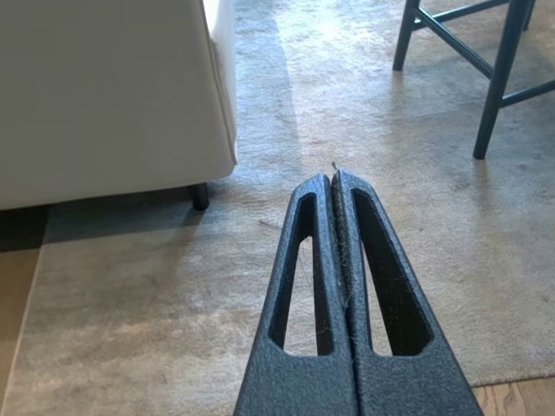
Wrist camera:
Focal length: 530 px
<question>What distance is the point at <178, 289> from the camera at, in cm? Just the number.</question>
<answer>100.2</answer>
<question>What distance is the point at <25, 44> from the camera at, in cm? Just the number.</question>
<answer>73.8</answer>
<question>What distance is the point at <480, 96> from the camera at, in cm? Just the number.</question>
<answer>127.1</answer>
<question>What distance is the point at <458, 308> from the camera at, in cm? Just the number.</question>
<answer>91.8</answer>
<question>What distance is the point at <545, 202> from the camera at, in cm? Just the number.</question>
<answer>104.7</answer>
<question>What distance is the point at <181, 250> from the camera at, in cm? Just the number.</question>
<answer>106.1</answer>
